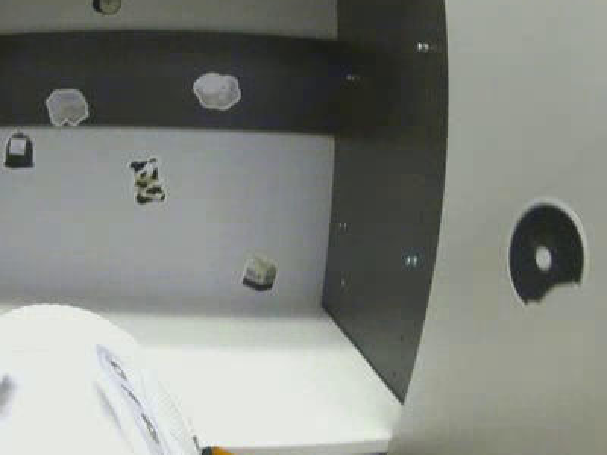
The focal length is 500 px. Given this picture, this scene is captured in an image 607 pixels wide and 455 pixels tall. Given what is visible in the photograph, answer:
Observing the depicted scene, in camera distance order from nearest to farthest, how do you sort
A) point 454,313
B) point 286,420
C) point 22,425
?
point 22,425 → point 454,313 → point 286,420

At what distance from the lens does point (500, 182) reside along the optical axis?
214mm

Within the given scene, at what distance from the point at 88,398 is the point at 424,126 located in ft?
0.922

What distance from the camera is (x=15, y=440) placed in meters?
0.108

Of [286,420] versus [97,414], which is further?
[286,420]

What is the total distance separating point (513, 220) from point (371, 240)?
222 millimetres

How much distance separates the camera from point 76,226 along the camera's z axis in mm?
491

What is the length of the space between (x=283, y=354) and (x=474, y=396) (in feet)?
0.736

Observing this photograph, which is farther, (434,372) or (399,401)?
(399,401)

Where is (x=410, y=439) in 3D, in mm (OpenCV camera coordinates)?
(71, 140, 261)

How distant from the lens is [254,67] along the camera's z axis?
0.502 m

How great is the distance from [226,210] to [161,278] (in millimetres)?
115

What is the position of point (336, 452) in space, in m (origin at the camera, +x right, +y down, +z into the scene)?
(0.028, 0.160, 0.279)

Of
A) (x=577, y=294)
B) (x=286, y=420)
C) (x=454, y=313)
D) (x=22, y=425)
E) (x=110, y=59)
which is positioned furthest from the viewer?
(x=110, y=59)

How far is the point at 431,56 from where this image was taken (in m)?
0.302

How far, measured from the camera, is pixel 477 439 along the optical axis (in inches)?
8.15

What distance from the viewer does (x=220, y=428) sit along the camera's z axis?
0.281 meters

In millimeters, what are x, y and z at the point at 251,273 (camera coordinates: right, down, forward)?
(-58, 60, 547)

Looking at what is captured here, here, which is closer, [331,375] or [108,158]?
[331,375]

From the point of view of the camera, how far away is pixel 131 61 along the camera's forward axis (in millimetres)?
470

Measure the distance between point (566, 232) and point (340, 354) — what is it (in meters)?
0.288

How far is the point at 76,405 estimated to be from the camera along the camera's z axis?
4.78 inches

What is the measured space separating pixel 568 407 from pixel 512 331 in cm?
5.1
